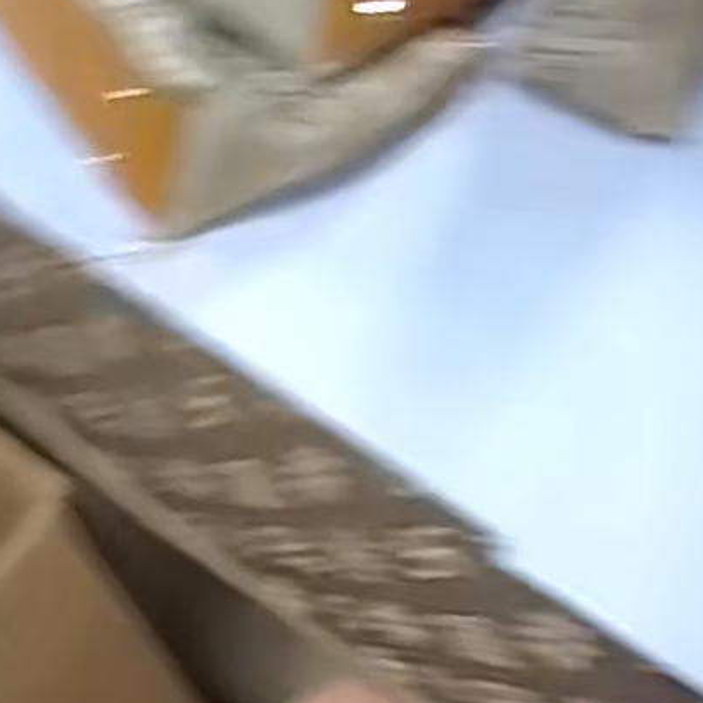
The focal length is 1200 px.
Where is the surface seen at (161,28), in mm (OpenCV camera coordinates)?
(-68, -116, 415)

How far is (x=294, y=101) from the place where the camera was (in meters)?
0.422

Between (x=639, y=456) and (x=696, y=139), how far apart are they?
0.138 meters

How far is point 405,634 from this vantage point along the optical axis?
0.453m

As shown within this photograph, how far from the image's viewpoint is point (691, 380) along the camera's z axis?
0.445 metres

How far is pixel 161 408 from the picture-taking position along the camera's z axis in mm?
459

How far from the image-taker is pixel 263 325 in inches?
17.56

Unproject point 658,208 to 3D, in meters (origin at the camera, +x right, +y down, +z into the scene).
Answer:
(0.119, -0.057, 0.474)

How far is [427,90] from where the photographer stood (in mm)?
479

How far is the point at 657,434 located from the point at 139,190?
0.206 metres

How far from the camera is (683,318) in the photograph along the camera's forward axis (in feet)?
1.486

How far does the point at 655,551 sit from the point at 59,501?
0.279m

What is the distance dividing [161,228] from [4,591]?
0.661 ft

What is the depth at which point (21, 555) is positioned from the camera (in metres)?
0.549

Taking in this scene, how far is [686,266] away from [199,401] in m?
0.189

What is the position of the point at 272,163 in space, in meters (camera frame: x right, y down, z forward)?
(-0.030, -0.070, 0.437)

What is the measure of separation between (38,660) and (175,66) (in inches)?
11.48

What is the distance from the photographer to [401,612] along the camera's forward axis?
1.475 feet
